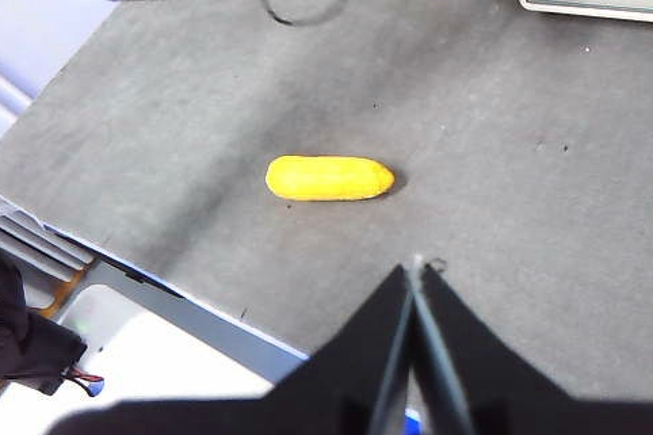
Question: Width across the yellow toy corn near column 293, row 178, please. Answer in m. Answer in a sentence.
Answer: The real-world width of the yellow toy corn near column 293, row 178 is close to 0.041 metres.

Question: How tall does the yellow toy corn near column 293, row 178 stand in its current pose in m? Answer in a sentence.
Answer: The yellow toy corn near column 293, row 178 rises 0.042 metres from the table.

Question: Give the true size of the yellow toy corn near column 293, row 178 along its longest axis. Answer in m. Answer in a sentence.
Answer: The overall length of the yellow toy corn near column 293, row 178 works out to 0.128 metres.

